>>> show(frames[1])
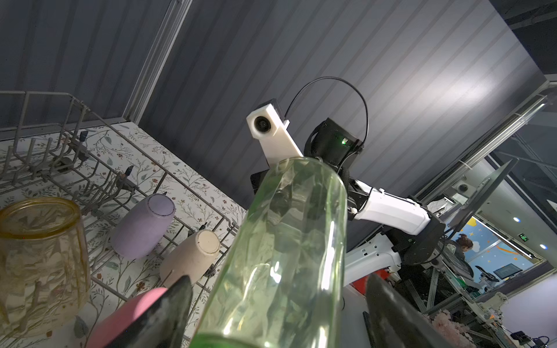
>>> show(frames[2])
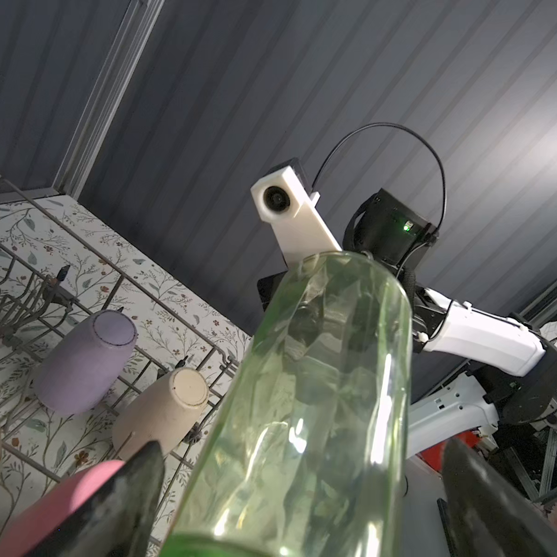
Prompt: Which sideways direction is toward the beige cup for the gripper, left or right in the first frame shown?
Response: Left.

